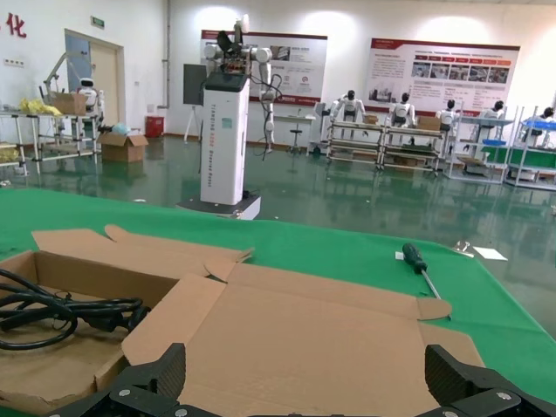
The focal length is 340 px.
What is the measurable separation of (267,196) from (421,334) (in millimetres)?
3592

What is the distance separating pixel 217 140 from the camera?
8.188ft

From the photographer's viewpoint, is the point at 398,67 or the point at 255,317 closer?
the point at 255,317

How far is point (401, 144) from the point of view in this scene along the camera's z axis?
5.83 metres

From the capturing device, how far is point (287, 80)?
644.3cm

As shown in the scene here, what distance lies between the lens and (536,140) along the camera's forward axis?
5.11m

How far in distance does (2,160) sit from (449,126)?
623.3 centimetres

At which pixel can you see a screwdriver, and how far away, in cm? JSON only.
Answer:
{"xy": [422, 270], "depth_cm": 64.0}

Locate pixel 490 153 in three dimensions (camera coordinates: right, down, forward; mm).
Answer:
(3413, -893, 5448)

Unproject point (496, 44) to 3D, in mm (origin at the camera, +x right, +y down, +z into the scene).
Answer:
(3686, -2782, 5714)

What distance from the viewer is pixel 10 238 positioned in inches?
24.74

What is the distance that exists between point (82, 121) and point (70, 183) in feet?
5.03

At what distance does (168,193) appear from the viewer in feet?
12.60

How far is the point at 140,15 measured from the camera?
620.7 centimetres

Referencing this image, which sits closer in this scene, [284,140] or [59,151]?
[59,151]

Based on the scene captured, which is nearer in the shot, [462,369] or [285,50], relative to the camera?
[462,369]

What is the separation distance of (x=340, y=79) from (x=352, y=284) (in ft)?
20.98

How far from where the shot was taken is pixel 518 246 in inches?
122.04
